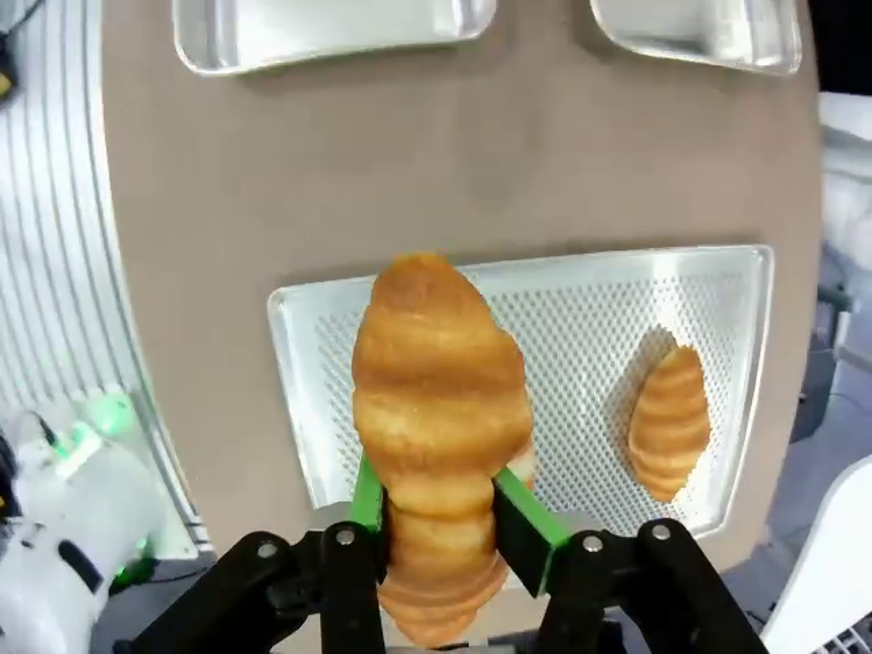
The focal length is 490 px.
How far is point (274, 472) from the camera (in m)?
0.375
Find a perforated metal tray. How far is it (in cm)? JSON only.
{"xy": [592, 319], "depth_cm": 36.1}
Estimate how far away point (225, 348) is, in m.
0.337
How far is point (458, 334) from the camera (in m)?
0.115
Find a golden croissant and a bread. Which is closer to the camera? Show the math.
Golden croissant: at (443, 414), depth ≈ 11.1 cm
Bread: at (671, 429), depth ≈ 35.5 cm
Comparison: 11.1 < 35.5
Closer to the camera: golden croissant
